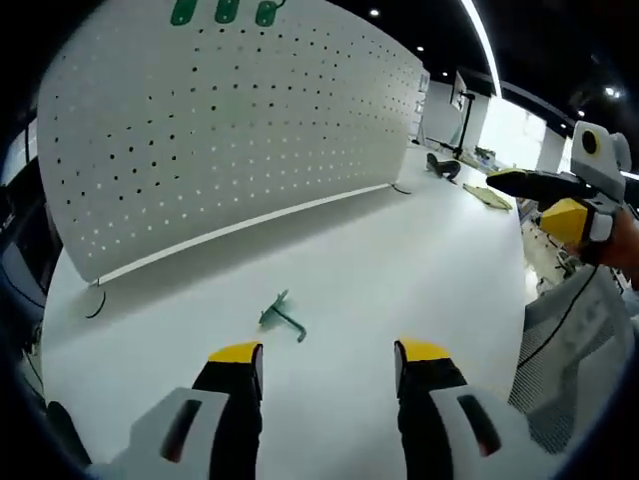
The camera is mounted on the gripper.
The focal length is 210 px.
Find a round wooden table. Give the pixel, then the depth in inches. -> This photo doesn't show any round wooden table.
What's the z-distance of pixel (x=285, y=188) from the camera, in inches? Tell me briefly. -> Roughly 12.6 inches.
At which pixel can you see the white table, and how far away, in inches? -> (x=399, y=260), 11.5 inches
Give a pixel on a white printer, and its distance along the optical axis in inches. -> I don't see a white printer.
